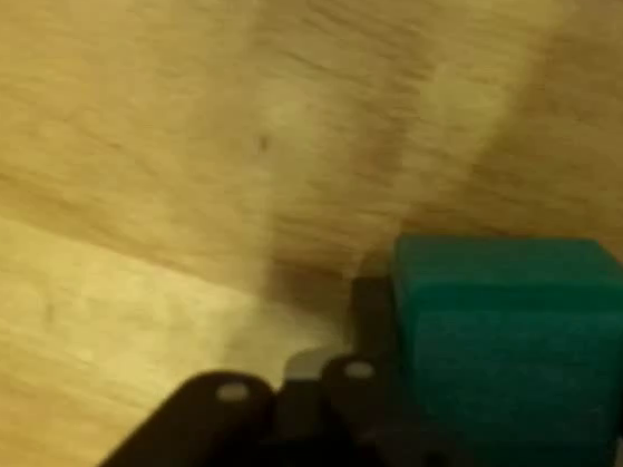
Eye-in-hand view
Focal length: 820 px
Tell me the distance from the viewpoint to the green block at (527,383). Use m. Round it.
~0.14 metres
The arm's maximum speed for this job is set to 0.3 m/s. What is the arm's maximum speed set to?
0.3 m/s
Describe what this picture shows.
A blurry close-up shows a teal-green block on a light wooden surface, with dark gripper parts at the bottom edge.
how far is it the spot at pixel (265,207) to the green block at (527,383)
Use m. Round it.
~0.07 metres
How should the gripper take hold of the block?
Grip it gently by two opposite sides.
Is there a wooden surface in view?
Yes, a light wooden surface fills much of the view.
Does the gap between the lens and the spot at pixel (410,427) exceed 0.06 metres? (yes/no)
yes
